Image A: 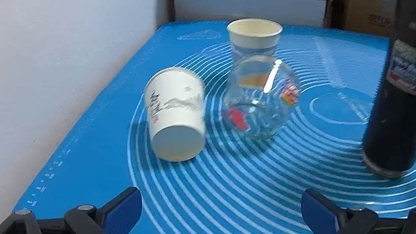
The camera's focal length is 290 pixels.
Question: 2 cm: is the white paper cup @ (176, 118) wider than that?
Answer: Yes

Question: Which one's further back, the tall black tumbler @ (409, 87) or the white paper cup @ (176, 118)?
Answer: white paper cup

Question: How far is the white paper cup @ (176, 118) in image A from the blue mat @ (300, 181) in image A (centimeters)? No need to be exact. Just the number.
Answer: 13

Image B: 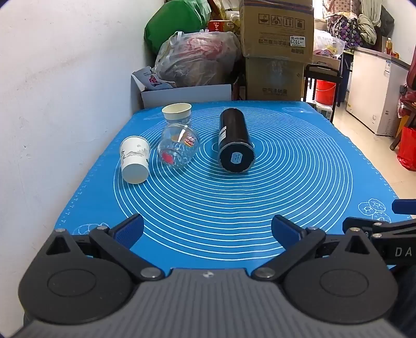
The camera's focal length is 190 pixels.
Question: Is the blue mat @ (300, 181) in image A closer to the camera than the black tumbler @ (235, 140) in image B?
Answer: Yes

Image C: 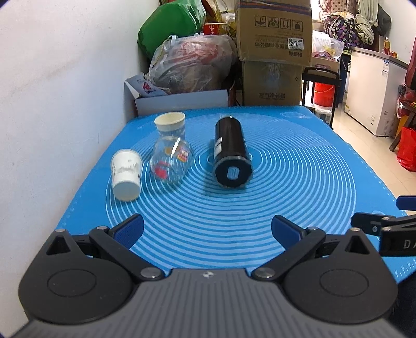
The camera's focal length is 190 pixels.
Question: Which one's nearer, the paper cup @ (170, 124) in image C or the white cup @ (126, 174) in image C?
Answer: white cup

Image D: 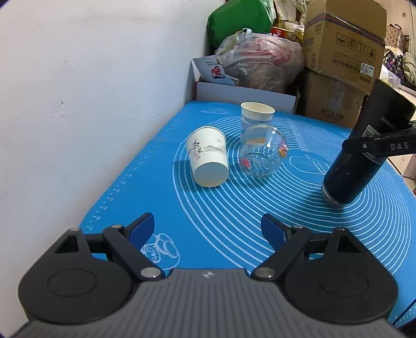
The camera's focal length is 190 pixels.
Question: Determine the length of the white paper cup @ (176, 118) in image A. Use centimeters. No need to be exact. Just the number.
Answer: 10

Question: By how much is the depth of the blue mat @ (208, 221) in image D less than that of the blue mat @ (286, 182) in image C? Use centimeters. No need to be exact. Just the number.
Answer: 10

